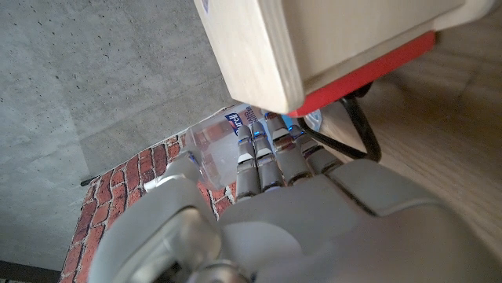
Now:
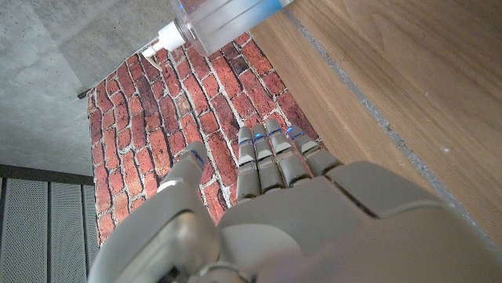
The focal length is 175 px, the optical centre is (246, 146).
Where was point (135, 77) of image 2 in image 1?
[143, 170]
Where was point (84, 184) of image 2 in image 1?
[47, 282]
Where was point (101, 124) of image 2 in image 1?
[91, 219]
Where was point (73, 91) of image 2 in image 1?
[78, 178]
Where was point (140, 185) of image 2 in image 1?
out of view
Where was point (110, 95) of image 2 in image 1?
[113, 186]
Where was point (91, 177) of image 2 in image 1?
[59, 271]
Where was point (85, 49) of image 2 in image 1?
[103, 143]
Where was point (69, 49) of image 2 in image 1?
[89, 142]
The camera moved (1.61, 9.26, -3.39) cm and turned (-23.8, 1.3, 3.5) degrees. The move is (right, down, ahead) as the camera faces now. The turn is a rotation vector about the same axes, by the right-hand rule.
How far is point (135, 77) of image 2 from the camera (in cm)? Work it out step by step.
Same point in image 1: (143, 170)
Lens distortion: small, but non-square pixels can throw off triangulation
Estimated depth ≈ 81.8 cm
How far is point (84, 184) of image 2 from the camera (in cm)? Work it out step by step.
Same point in image 1: (47, 282)
Lens distortion: small, but non-square pixels can throw off triangulation
Estimated depth ≈ 136.6 cm
